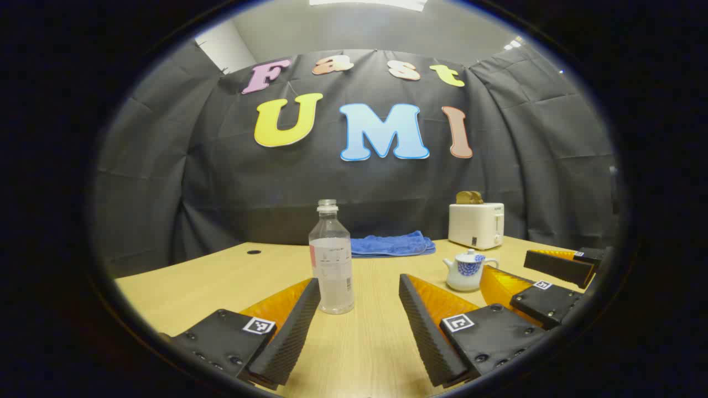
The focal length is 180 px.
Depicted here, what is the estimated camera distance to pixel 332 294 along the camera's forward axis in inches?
9.34

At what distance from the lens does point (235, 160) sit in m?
0.71

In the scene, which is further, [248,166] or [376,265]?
[248,166]

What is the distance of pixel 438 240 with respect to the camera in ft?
2.34

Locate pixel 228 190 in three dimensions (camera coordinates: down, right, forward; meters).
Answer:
(-0.062, -0.613, 0.706)

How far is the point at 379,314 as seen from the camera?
0.23 meters

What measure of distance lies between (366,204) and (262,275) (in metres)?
0.48

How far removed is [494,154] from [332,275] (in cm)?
103.8

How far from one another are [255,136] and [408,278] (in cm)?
89.4

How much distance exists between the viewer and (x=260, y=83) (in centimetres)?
73.3

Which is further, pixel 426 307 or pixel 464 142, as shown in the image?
pixel 464 142

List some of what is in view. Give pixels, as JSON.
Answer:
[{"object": "water bottle", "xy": [332, 259]}]

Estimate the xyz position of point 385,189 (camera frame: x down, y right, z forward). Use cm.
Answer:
(-5.9, 12.6, 70.6)

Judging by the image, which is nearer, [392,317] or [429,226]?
[392,317]

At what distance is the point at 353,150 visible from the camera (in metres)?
0.70

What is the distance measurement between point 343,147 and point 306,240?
0.47m

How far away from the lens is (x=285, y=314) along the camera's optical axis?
8.4 centimetres

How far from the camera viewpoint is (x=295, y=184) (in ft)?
2.33
